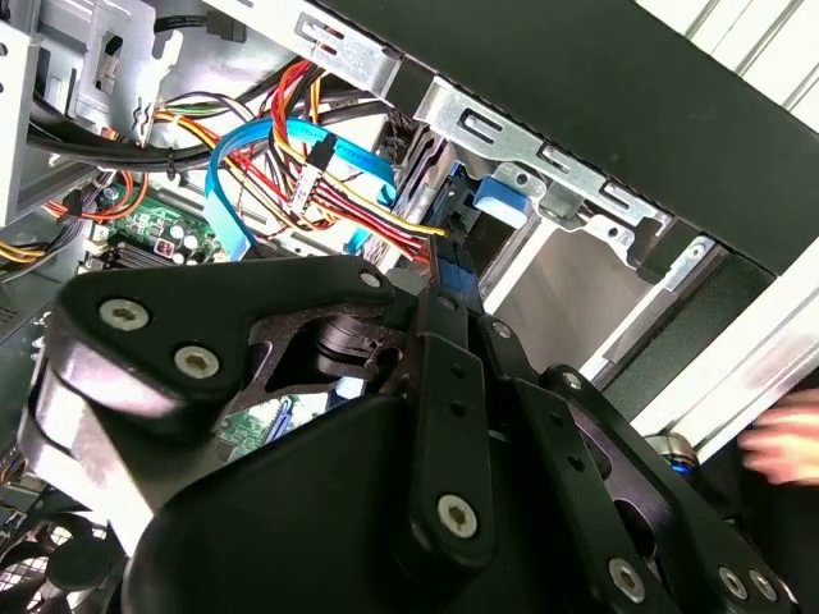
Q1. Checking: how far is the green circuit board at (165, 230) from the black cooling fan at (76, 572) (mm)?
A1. 229mm

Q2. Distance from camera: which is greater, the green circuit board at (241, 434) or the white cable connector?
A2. the green circuit board

